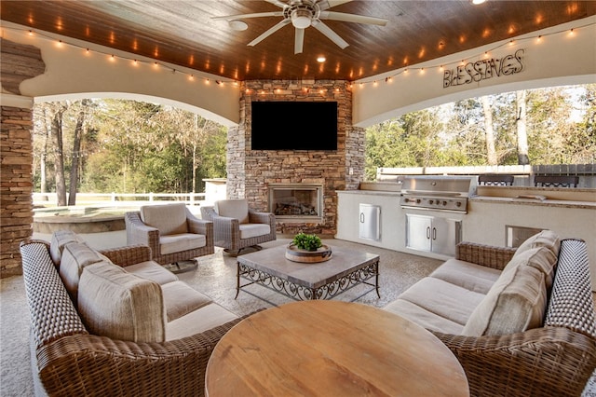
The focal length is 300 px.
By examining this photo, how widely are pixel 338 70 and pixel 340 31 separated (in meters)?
1.52

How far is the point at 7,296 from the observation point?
306 centimetres

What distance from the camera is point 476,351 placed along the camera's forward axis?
3.54 feet

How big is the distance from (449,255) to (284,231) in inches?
118

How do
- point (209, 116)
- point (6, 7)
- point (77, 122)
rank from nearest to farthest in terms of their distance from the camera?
point (6, 7) < point (209, 116) < point (77, 122)

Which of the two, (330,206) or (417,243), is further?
(330,206)

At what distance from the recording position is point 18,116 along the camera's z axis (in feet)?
12.4

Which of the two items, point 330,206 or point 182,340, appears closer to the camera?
point 182,340

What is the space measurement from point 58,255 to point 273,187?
14.4ft

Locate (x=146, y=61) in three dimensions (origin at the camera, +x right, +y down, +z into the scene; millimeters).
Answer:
(-2445, -2220, 4801)

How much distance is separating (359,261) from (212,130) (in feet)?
32.1

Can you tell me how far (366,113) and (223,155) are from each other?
7.44 metres

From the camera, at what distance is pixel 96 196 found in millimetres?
8656

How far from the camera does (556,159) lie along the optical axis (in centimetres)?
849

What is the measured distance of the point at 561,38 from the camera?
12.2ft

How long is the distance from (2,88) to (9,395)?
3749 millimetres

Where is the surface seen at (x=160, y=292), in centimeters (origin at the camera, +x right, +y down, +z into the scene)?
(-54, 37, 117)

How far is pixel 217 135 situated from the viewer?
1145cm

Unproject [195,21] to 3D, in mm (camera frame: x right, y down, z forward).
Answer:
(-1274, -2184, 3678)

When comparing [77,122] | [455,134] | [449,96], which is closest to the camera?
[449,96]

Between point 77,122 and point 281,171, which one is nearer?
point 281,171

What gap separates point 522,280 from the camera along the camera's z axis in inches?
48.8

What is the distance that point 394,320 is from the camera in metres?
1.30
